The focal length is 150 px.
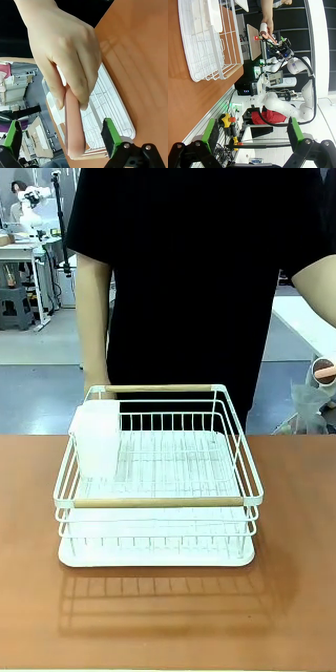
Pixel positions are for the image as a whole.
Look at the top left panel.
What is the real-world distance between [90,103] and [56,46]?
278 mm

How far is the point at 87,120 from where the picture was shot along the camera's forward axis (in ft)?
2.374

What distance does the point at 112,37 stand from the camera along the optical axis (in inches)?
19.77

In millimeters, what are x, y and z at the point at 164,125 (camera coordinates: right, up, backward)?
(243, -123, -388)

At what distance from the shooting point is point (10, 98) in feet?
17.361

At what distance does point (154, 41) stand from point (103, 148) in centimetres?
50.4

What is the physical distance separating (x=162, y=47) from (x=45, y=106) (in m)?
3.857

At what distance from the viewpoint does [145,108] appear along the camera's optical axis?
17.39 inches

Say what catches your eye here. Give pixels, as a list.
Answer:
- handle [73, 121]

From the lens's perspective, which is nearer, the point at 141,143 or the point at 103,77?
the point at 141,143

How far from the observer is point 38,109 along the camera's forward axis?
4342 mm

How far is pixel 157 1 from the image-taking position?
332 millimetres

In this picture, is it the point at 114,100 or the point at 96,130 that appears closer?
the point at 114,100

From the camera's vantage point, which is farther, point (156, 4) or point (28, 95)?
point (28, 95)

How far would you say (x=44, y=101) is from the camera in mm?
3970

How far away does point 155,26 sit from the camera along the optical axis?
36.3cm

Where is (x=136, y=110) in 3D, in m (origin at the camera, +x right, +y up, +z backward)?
(0.177, -0.089, -0.472)

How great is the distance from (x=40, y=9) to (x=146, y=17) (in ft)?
1.035
